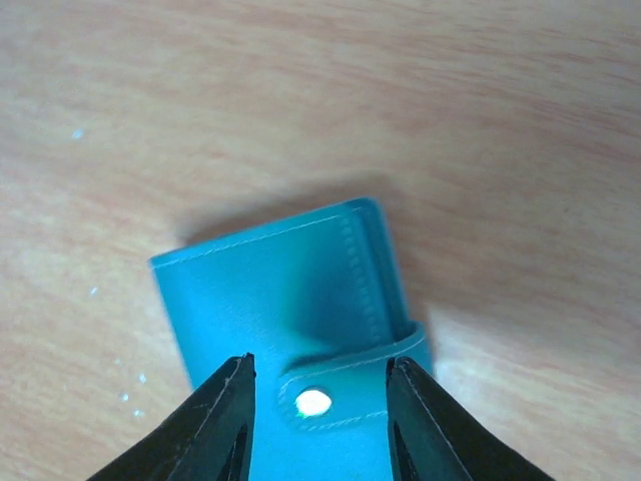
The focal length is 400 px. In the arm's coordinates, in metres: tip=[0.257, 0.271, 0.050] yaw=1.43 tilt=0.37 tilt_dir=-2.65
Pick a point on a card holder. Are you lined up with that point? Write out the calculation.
Card holder: pixel (301, 291)
Spot straight below the gripper: (335, 344)
Error right in the image: about -0.009 m
Error up in the image: about 0.016 m
Image right, in the arm's axes = (cos(yaw), sin(yaw)) = (cos(1.43), sin(1.43)) = (0.140, 0.990)
Image up, in the arm's axes = (-sin(yaw), cos(yaw)) = (-0.990, 0.140)
Move = error right * image right + error up * image up = -0.009 * (0.140, 0.990) + 0.016 * (-0.990, 0.140) = (-0.017, -0.007) m
Target = tip + move = (0.257, 0.271) + (-0.017, -0.007) = (0.240, 0.264) m
Distance to move = sqrt((-0.017)^2 + (-0.007)^2) = 0.018 m
Lined up (within 0.02 m)? 0.018 < 0.02, so yes
